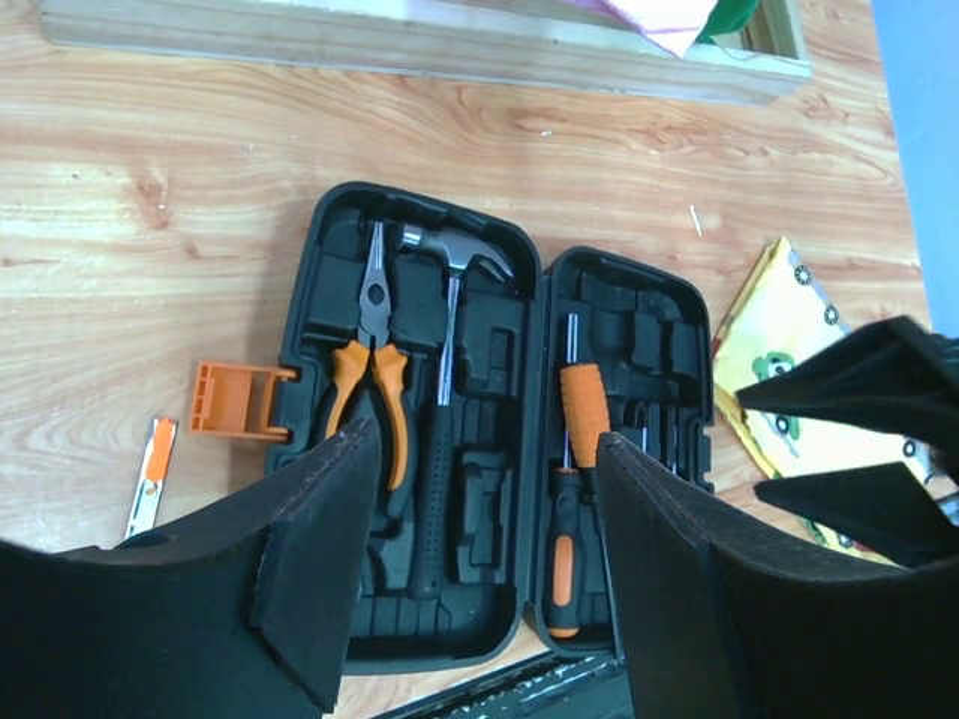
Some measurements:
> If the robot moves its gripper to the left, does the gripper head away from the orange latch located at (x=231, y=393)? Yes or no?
no
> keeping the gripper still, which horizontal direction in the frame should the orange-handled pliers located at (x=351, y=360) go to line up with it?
right
